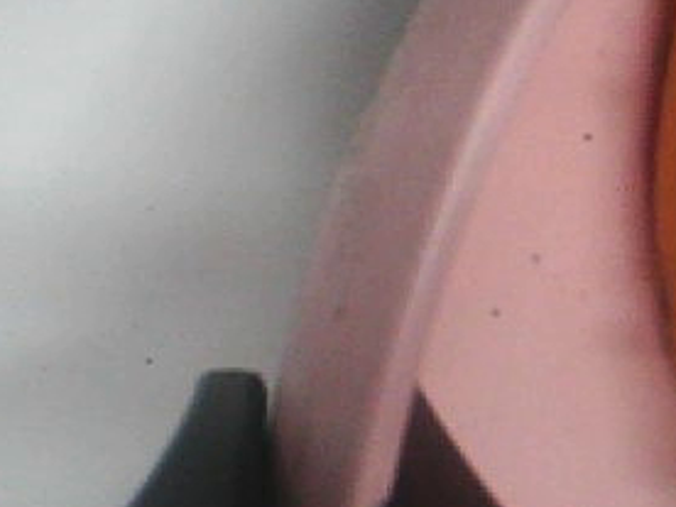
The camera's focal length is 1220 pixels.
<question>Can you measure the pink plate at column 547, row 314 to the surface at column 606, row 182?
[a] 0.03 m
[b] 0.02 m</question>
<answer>[b] 0.02 m</answer>
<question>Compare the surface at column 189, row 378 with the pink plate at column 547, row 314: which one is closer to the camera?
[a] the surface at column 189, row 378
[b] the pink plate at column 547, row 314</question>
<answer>[b] the pink plate at column 547, row 314</answer>
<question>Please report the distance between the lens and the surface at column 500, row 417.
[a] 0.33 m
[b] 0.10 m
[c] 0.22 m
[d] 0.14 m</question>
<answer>[d] 0.14 m</answer>
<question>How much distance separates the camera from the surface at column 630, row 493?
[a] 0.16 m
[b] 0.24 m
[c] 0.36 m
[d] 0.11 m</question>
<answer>[a] 0.16 m</answer>
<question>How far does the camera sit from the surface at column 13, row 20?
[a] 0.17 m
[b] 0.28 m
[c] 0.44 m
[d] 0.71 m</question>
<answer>[a] 0.17 m</answer>
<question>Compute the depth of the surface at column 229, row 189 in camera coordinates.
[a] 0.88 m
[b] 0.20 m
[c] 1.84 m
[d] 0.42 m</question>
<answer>[b] 0.20 m</answer>
